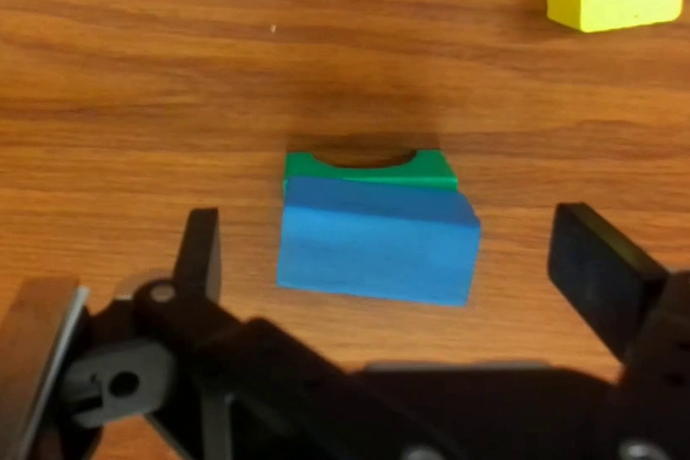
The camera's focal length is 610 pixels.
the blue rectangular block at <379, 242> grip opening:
3.8 centimetres.
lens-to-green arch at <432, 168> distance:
22.1 centimetres.
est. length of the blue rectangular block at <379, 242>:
6.0 centimetres.
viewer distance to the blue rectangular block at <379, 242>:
18.8 centimetres.
